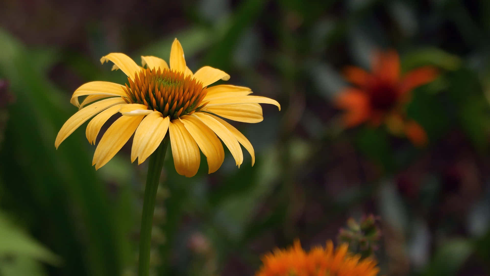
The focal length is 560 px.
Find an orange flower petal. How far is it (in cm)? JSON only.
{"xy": [417, 78], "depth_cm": 46.8}
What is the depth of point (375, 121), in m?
0.486
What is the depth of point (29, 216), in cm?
41.9
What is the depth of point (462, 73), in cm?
46.0
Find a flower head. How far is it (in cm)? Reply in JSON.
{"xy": [166, 111], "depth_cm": 20.5}
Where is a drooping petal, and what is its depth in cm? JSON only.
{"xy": [241, 100], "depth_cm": 20.3}
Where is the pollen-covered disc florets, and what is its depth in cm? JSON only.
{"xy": [166, 92], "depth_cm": 20.7}
